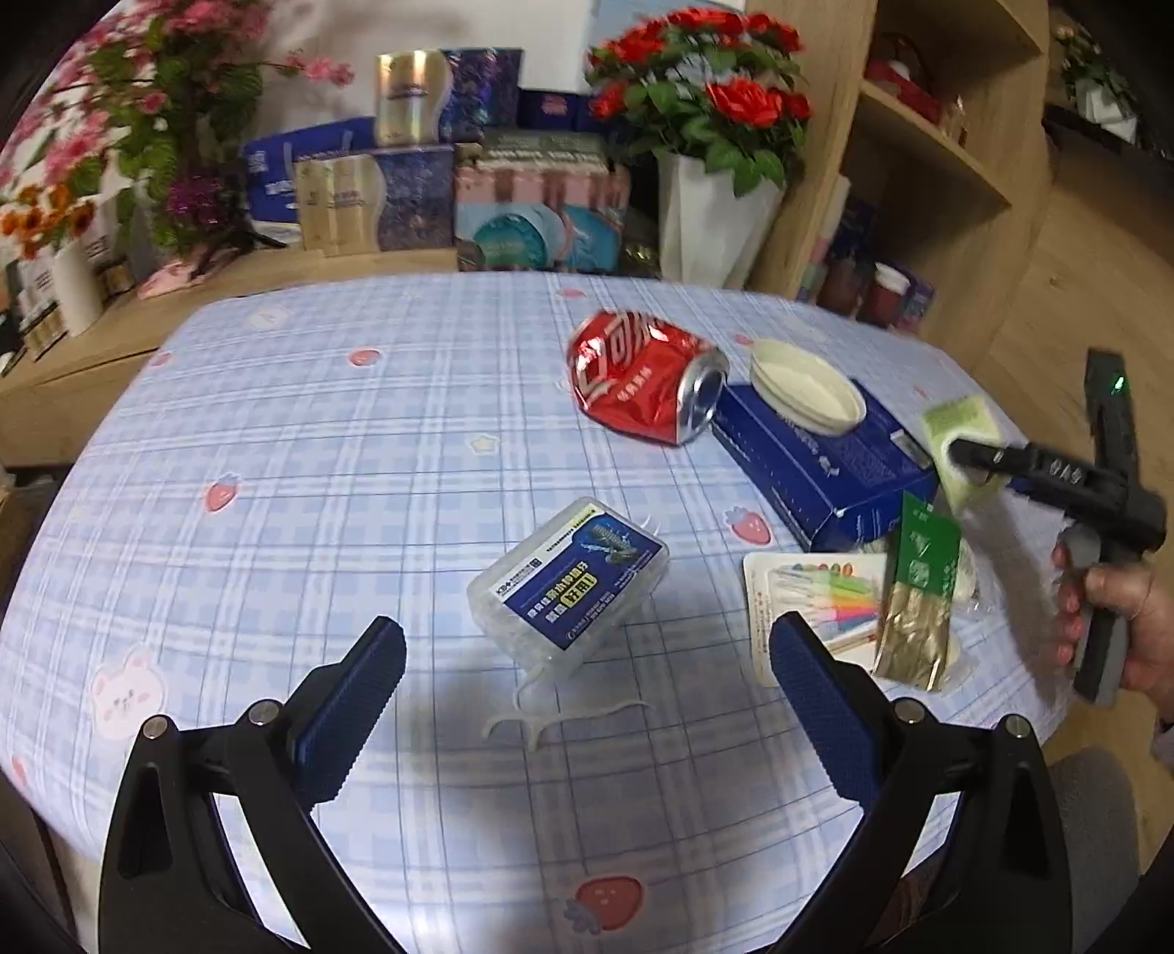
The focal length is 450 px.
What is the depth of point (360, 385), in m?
0.297
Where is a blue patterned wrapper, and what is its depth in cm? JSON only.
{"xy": [417, 173], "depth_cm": 49.3}
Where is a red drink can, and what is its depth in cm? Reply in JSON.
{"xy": [642, 376], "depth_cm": 28.0}
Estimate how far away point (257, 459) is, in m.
0.235
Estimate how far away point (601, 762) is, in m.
0.156
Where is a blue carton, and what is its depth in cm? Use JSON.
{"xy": [837, 492], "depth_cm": 22.0}
